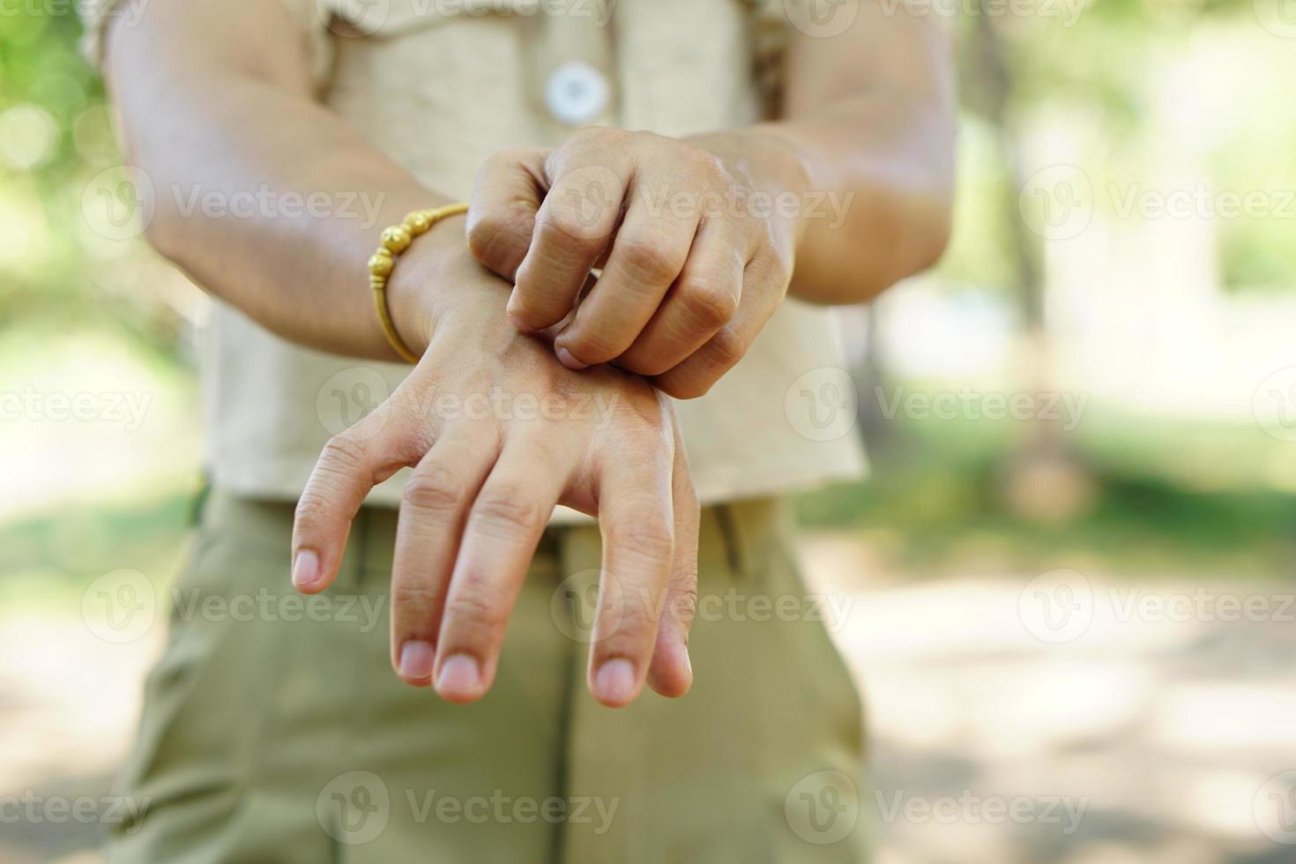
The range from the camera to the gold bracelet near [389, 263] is 22.2 inches.
